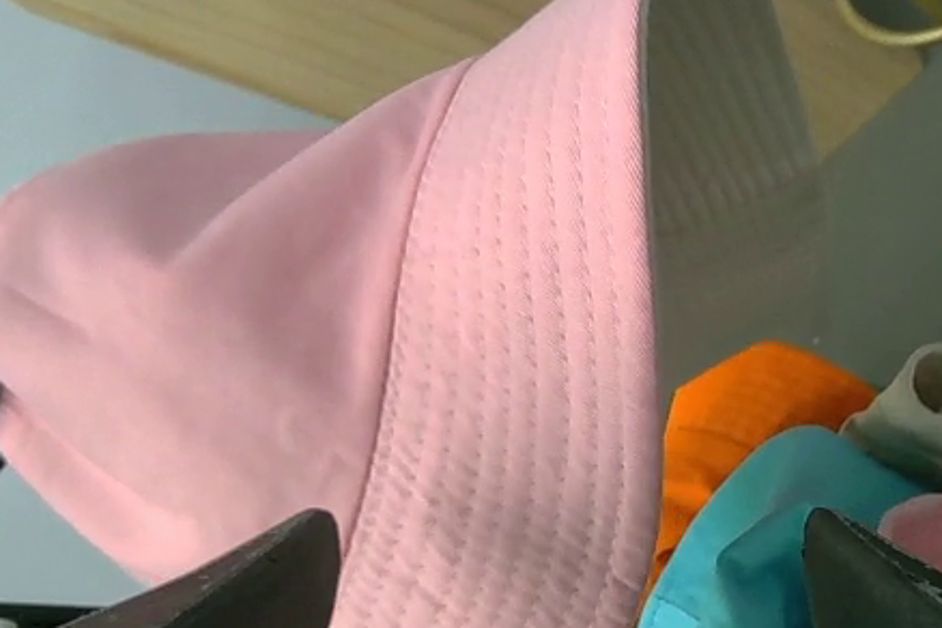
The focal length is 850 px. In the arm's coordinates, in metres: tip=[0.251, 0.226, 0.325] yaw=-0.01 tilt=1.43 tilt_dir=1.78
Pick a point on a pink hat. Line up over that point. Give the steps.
Pink hat: pixel (254, 370)
Where the gripper would land: (570, 523)
Offset right in the image ≈ -0.040 m
Offset up in the image ≈ 0.034 m
Image right, in the arm's axes = (cos(yaw), sin(yaw)) = (cos(-0.01), sin(-0.01)) = (1.000, -0.010)
Image up, in the arm's axes = (-sin(yaw), cos(yaw)) = (0.010, 1.000)
Move = offset right × image right + offset up × image up = -0.040 × (1.000, -0.010) + 0.034 × (0.010, 1.000) = (-0.040, 0.034) m
Goal = tip + move = (0.251, 0.226) + (-0.040, 0.034) = (0.211, 0.260) m
Distance to move = √((-0.040)² + 0.034²) = 0.052 m
Lined up before the move (within 0.02 m)? 0.052 ≥ 0.02, so no
